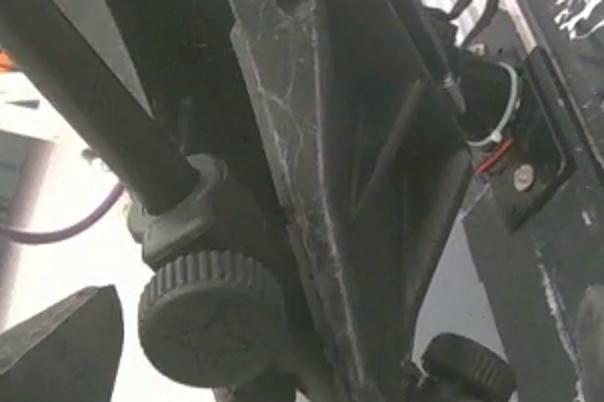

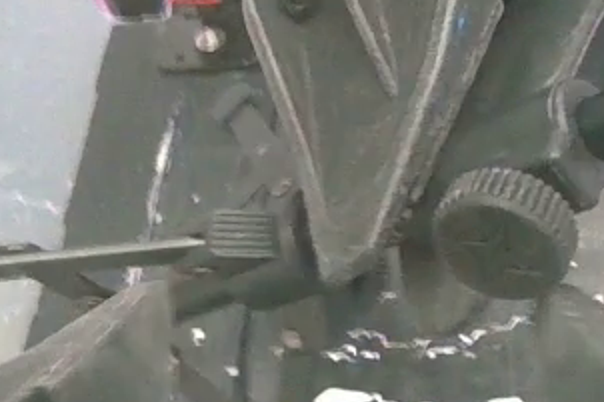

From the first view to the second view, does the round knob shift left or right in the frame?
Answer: right
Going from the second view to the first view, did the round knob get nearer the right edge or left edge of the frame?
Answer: left edge
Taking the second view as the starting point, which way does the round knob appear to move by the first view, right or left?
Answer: left
